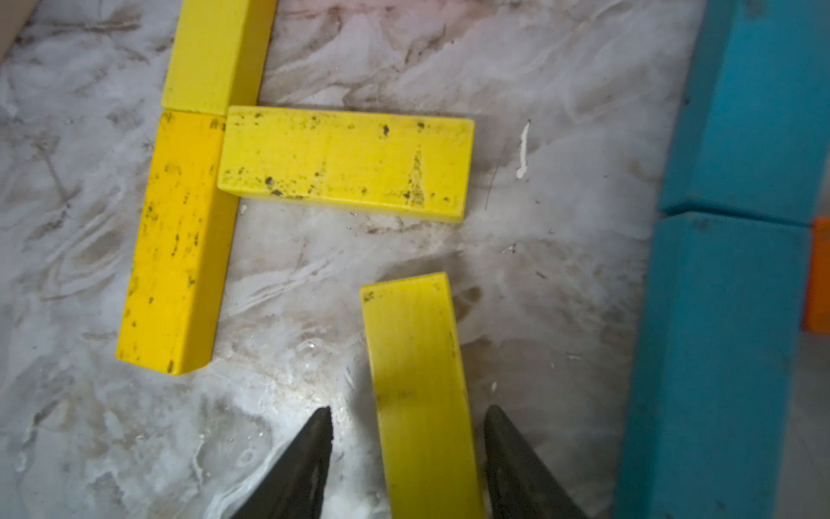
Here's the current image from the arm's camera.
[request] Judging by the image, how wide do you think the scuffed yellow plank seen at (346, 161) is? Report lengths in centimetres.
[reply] My estimate is 3.1 centimetres.
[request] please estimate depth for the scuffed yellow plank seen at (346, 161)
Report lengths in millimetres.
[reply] About 98 millimetres from the camera.
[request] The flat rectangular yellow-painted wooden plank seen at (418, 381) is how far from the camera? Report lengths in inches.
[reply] Looks like 3.4 inches.
